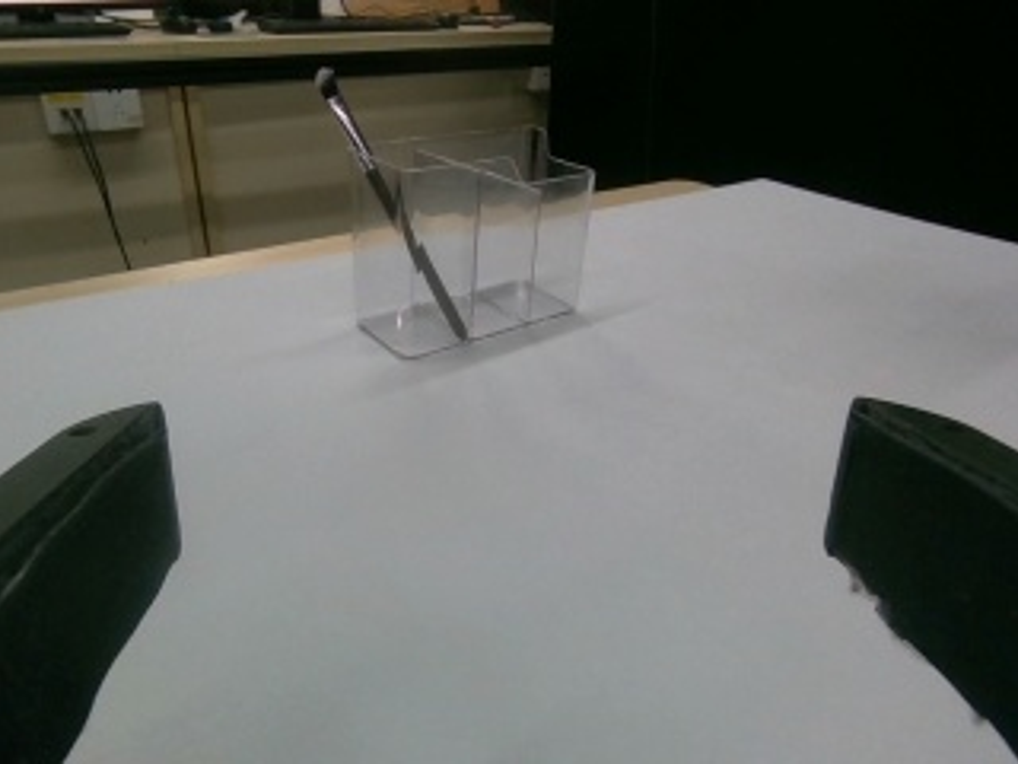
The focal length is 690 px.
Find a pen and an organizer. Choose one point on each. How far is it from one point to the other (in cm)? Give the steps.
Pen: pixel (326, 84), depth ≈ 34.2 cm
Organizer: pixel (491, 198), depth ≈ 34.8 cm
Offset in the image plane ≈ 10.0 cm
Depth offset = 34.8 - 34.2 = 0.6 cm
Straight-line distance = √(offset in the image plane² + depth offset²) = √(10.0² + 0.6²) = 10.0 cm
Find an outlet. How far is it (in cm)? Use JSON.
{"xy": [112, 116], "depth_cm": 130.0}
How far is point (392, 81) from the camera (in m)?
1.611
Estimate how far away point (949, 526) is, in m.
0.065
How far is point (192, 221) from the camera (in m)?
1.492
